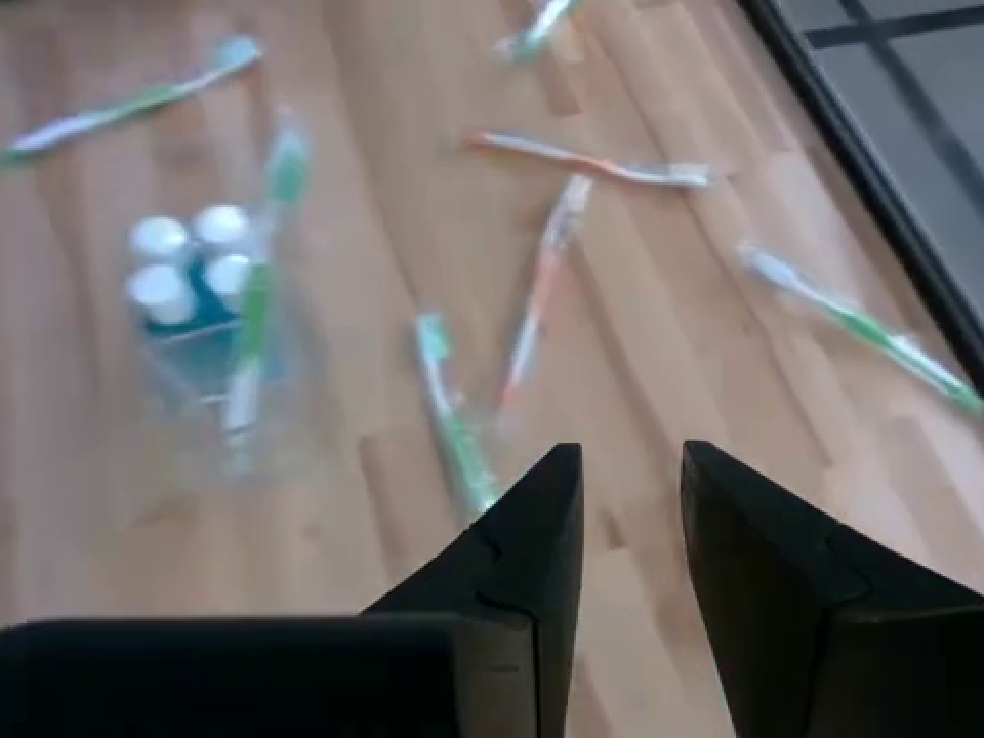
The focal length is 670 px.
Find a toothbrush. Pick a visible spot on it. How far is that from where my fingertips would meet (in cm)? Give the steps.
Where the fingertips would meet: at (645, 480), depth ~ 10.9 cm
Toothbrush: at (236, 54), depth ~ 49.2 cm
Ahead = object depth - fingertip depth = 49.2 - 10.9 = 38.3 cm
Right of the fingertips ~ -26.5 cm
Down from the fingertips ~ -25.0 cm
Distance = sqrt(ahead**2 + right**2 + down**2) = sqrt(38.3**2 + (-26.5)**2 + (-25.0)**2) = 52.9 cm
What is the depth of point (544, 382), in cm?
42.4
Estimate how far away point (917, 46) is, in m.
1.887
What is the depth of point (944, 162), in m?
1.718
